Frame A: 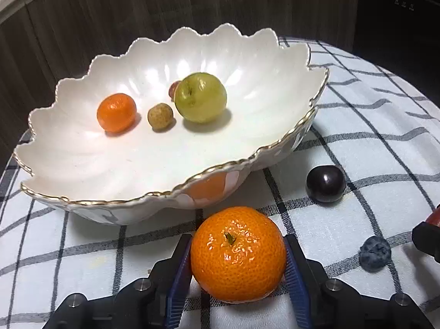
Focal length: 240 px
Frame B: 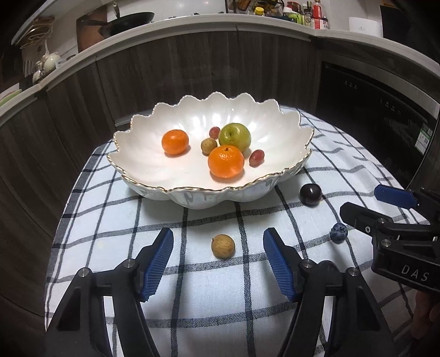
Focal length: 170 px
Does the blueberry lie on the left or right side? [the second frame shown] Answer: Right.
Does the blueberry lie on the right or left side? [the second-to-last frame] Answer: Right.
